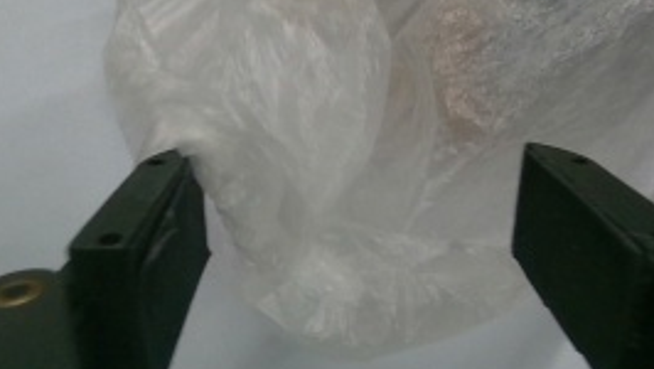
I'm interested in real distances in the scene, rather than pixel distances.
Work out how far point column 94, row 360 is from point column 89, row 65.
Answer:
0.179 m
Estimate how far from the lens point column 3, row 153 is.
Answer:
0.180 m
Of point column 43, row 33 and point column 40, row 289, which lies nearer to the camera?
Answer:
point column 40, row 289
What depth would a depth sensor at the camera report for point column 94, row 360?
Answer:
0.071 m
From this vantage point, how far off is point column 212, row 330?
Answer:
0.161 m
